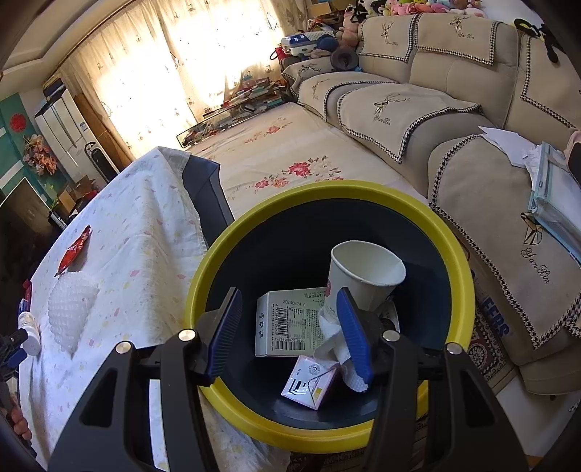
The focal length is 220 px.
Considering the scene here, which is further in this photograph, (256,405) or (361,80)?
(361,80)

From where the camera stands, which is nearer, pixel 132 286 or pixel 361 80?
pixel 132 286

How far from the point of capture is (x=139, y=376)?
57mm

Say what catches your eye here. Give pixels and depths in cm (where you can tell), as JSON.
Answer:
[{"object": "white paper cup", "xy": [363, 276]}, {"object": "yellow-rimmed bin", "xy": [254, 224], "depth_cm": 23.7}, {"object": "barcode", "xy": [281, 321], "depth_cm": 24.0}, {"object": "small pink-and-white box", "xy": [308, 381], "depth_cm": 18.4}]

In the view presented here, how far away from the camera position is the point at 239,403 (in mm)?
125

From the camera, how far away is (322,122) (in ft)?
4.890

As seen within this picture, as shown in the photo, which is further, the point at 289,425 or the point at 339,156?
the point at 339,156

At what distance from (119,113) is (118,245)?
2.941 m

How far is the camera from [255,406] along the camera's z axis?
0.453 feet

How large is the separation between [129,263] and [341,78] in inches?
63.97

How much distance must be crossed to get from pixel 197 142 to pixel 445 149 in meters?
2.388

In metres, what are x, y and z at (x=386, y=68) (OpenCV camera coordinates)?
(0.732, -1.257, 1.182)

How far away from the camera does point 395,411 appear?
0.042 m

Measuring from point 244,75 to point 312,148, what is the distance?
176.8cm

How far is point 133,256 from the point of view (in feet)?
0.586

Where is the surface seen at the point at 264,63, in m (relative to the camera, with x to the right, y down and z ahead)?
(-0.290, -2.075, 2.052)

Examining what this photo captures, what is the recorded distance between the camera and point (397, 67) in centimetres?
108.5

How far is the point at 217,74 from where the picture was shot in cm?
201.7
